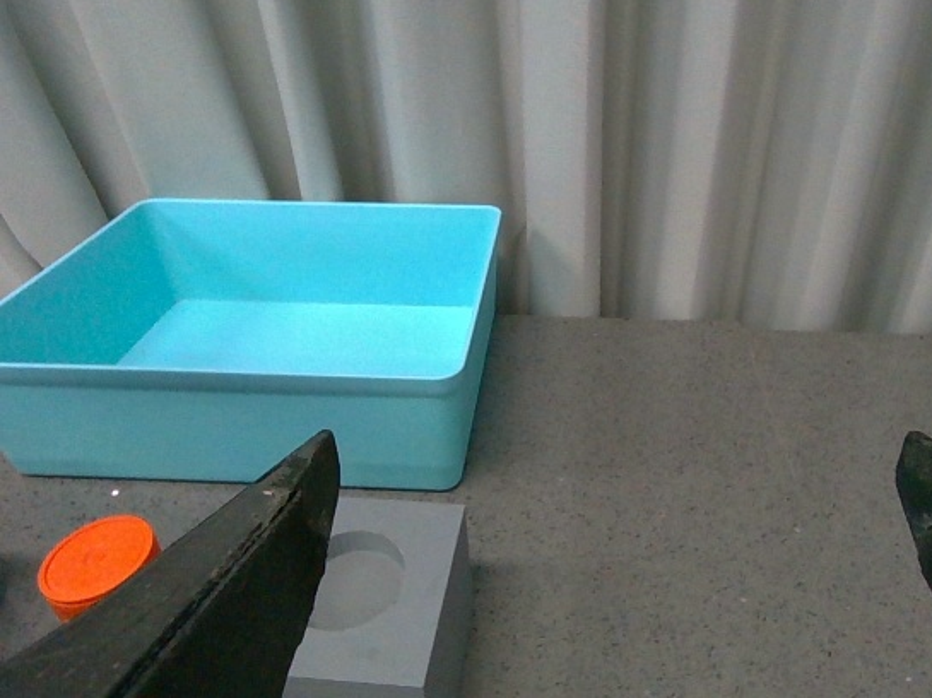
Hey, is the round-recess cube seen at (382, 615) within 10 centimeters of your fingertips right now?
no
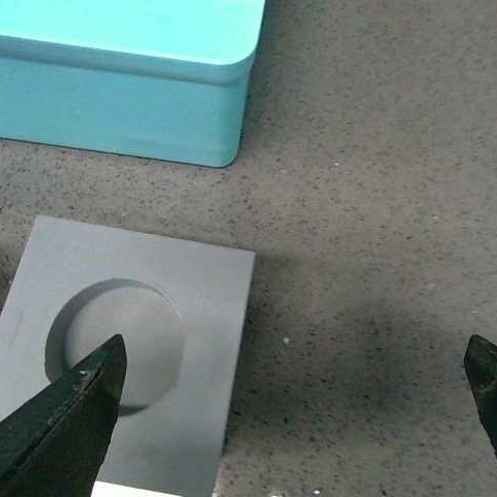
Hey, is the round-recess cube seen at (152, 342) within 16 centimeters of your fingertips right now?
yes
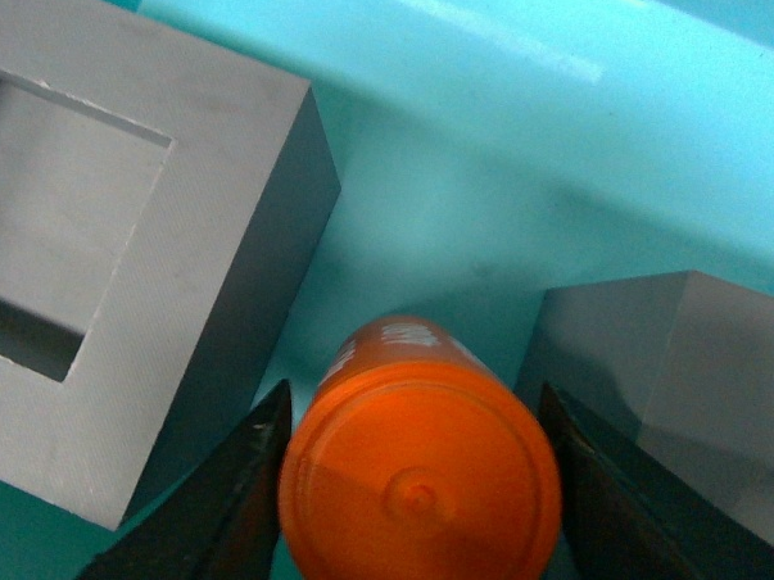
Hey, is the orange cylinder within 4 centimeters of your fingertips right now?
yes
